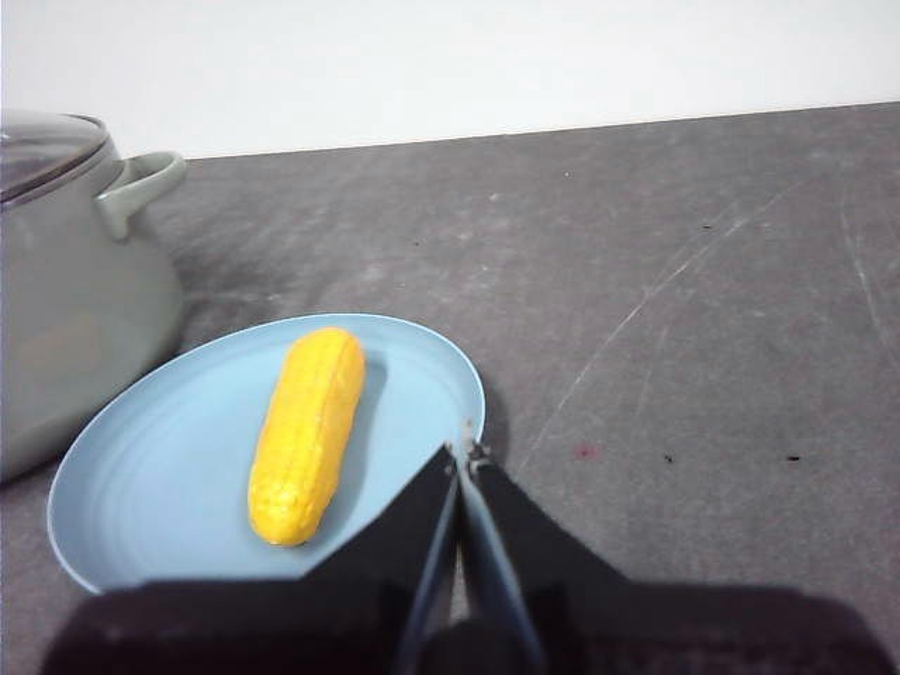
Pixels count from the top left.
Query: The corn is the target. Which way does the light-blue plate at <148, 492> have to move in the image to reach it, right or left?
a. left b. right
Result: b
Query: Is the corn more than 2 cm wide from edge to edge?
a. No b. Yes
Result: b
